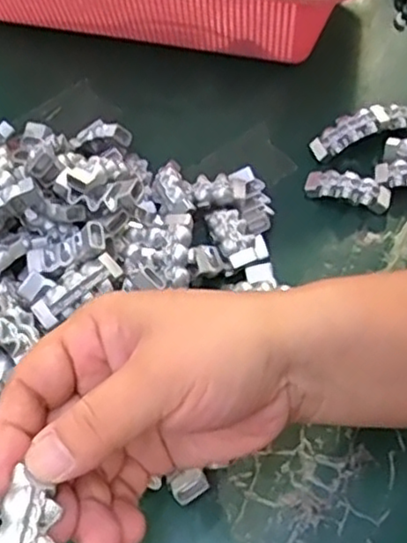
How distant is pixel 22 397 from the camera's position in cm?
23.8

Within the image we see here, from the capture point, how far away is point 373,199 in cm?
38.3

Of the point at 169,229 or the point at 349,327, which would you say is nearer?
the point at 349,327

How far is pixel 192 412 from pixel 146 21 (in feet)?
1.011

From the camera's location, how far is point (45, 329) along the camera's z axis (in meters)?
0.323

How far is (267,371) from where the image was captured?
9.35 inches

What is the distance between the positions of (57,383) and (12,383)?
1.6cm

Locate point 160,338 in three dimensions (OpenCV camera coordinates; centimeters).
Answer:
(-1.5, 2.3, 22.7)

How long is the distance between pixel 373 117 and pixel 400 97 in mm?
57

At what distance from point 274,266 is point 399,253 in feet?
0.242

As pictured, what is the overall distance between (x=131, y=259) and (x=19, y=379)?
13.0cm

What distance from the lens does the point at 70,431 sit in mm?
224

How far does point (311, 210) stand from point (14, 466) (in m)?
0.236

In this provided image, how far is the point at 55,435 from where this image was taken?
226 mm

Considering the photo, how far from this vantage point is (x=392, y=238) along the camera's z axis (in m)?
0.383

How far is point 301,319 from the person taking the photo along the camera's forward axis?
0.249 m

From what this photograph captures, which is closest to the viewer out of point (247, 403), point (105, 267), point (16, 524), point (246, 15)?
point (16, 524)

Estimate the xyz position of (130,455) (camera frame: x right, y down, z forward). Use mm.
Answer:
(-28, 72, 260)

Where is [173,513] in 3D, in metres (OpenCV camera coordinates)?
(-0.014, 0.108, 0.301)

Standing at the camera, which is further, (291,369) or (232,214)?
(232,214)

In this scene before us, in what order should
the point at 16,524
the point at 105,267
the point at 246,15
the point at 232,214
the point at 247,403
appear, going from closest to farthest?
1. the point at 16,524
2. the point at 247,403
3. the point at 105,267
4. the point at 232,214
5. the point at 246,15

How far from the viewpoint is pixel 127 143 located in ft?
1.277

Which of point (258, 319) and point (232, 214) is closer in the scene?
point (258, 319)
